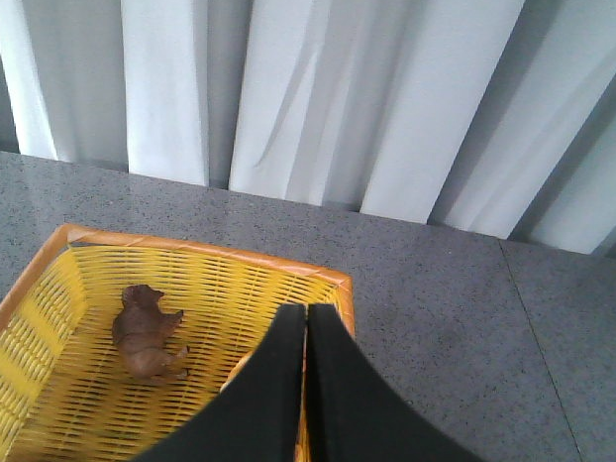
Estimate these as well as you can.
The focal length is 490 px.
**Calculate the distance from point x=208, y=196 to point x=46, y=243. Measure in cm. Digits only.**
22.7

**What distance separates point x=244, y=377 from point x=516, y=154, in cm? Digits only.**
58.9

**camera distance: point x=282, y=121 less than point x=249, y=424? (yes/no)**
no

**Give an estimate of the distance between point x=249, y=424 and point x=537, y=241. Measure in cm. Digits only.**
74.5

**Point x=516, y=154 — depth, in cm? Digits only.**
59.5

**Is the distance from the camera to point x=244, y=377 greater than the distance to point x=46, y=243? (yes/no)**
no

